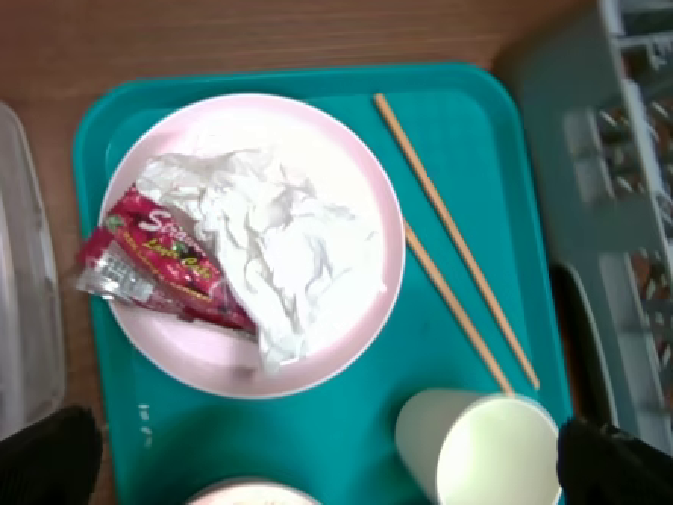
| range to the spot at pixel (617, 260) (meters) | 0.31 |
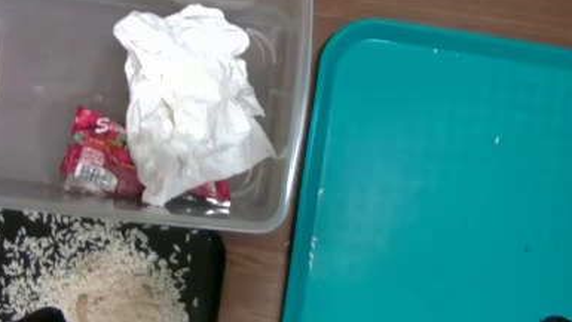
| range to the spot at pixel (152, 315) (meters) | 0.40 |
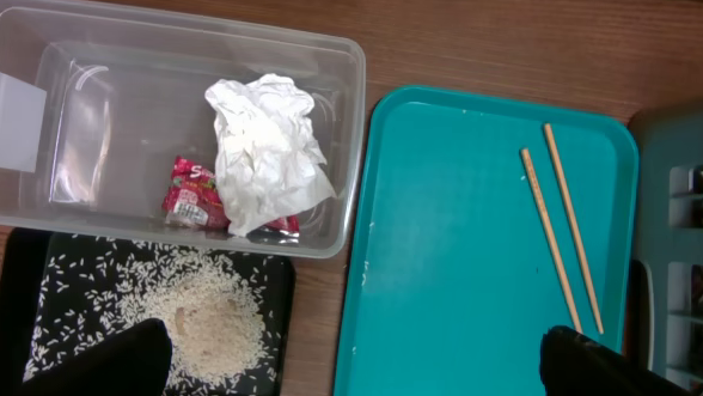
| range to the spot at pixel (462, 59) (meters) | 0.44 |
